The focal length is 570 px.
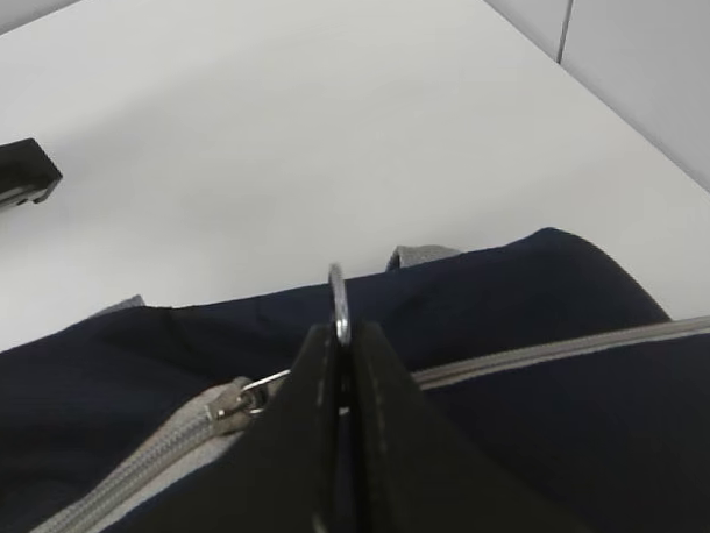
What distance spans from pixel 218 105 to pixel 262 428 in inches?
19.41

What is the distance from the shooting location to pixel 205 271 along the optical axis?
0.433 m

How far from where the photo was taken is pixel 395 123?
0.481 metres

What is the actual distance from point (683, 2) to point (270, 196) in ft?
1.027

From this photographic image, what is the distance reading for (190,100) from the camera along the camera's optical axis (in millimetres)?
537

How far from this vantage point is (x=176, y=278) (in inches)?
17.10

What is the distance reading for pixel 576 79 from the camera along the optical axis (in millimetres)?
474

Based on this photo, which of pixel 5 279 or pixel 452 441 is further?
pixel 5 279

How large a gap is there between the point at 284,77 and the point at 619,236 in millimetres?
325

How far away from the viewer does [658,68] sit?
39.4 cm

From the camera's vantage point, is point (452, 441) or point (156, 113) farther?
point (156, 113)

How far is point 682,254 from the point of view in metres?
0.380

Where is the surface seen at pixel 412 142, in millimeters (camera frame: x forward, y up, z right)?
(467, 102, 48)

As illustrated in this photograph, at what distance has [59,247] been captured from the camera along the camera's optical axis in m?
0.467

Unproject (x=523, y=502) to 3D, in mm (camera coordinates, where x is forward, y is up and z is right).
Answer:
(63, -25, 18)

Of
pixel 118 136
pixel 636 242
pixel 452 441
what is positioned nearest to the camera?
pixel 452 441

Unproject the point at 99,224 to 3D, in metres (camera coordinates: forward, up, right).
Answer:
(0.474, 0.035, -0.212)

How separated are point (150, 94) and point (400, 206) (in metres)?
0.287

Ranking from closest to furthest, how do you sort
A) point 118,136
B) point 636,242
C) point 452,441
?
point 452,441, point 636,242, point 118,136

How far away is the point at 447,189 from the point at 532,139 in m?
0.081

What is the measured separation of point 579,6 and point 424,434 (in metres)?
0.454

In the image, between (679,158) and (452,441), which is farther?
(679,158)

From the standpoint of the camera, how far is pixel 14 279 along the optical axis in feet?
1.500
